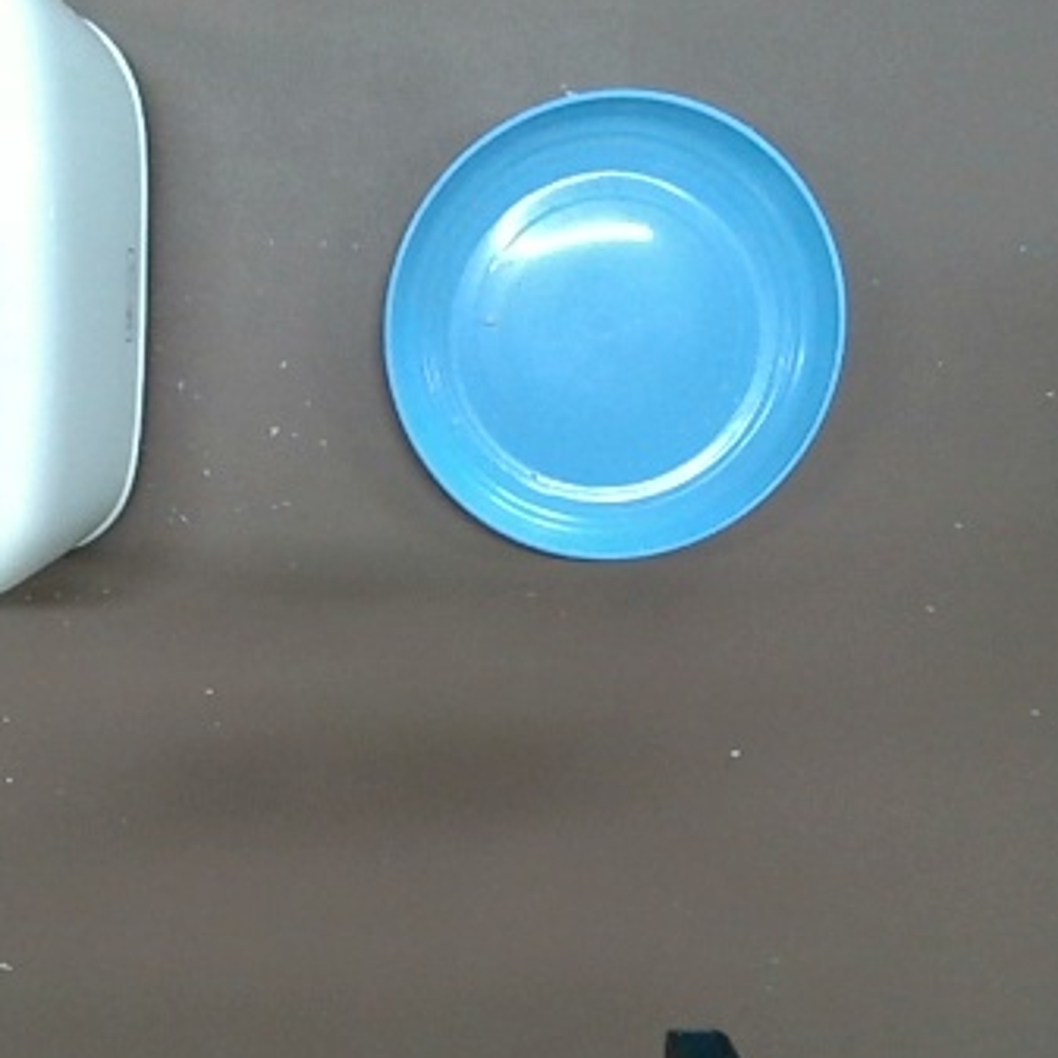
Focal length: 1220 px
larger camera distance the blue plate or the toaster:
The blue plate.
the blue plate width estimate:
0.198 metres.
